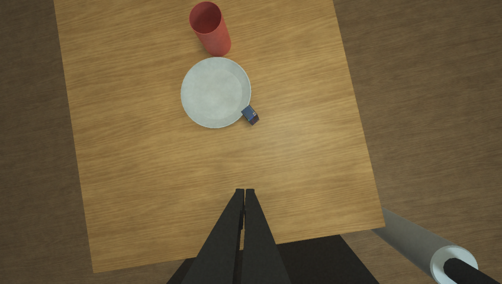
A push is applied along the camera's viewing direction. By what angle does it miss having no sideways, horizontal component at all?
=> 6°.
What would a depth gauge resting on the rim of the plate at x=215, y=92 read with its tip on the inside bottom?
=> 1.5 centimeters.
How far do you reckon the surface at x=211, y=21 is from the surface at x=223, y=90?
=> 15.5 centimeters.
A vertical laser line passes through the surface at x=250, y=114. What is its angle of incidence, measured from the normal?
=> 1°.
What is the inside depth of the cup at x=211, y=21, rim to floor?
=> 9.5 centimeters.
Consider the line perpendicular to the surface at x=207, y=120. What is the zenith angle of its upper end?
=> 32°.
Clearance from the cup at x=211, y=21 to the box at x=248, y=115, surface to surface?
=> 15.4 centimeters.
